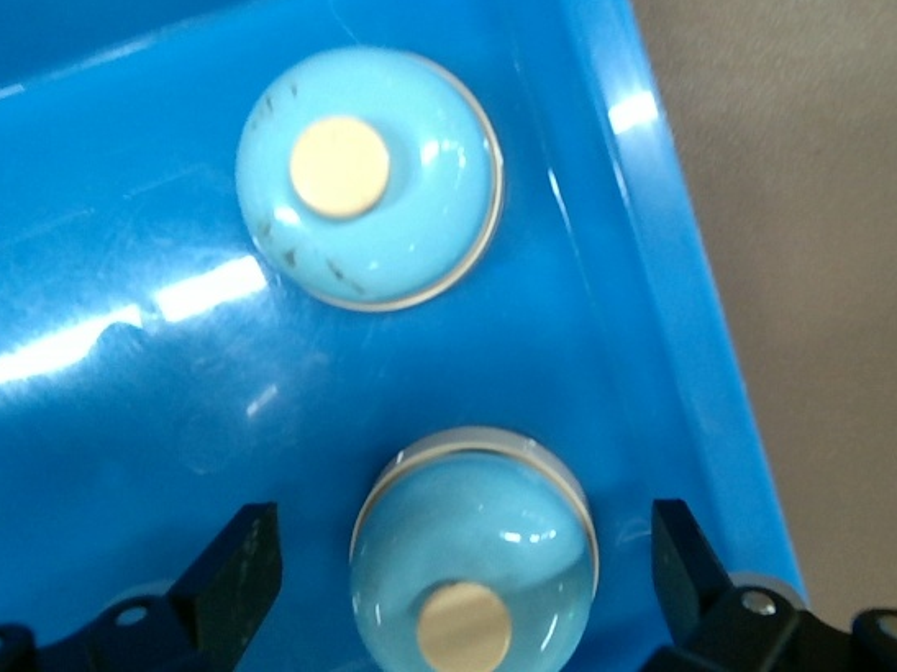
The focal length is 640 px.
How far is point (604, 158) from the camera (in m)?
0.14
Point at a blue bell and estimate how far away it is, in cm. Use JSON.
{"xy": [479, 533], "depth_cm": 13.4}
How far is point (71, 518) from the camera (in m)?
0.17
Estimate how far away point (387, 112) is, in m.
0.13
